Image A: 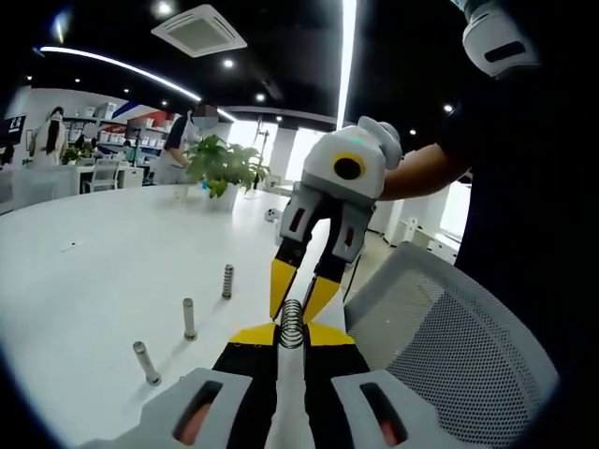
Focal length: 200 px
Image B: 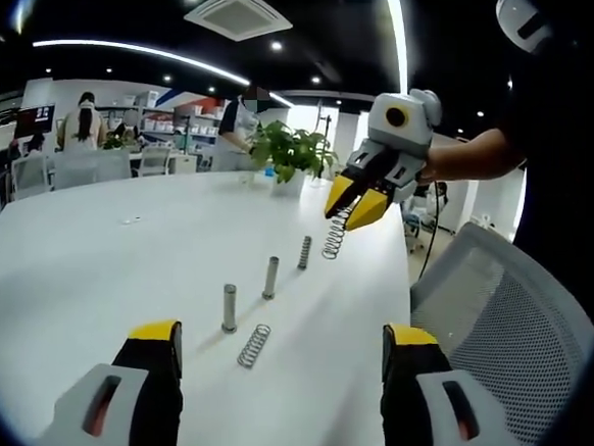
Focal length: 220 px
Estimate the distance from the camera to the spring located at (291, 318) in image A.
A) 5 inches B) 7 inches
A)
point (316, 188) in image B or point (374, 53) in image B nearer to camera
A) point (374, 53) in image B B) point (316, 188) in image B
B)
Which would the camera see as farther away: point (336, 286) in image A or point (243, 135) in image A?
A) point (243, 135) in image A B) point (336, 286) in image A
A)
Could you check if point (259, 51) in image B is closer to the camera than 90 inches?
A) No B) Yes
A)
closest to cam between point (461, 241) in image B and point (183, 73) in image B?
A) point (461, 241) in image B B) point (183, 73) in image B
A)
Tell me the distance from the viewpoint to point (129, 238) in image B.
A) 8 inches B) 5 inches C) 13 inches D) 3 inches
C)
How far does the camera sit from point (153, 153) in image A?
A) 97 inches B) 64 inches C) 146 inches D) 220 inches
C)
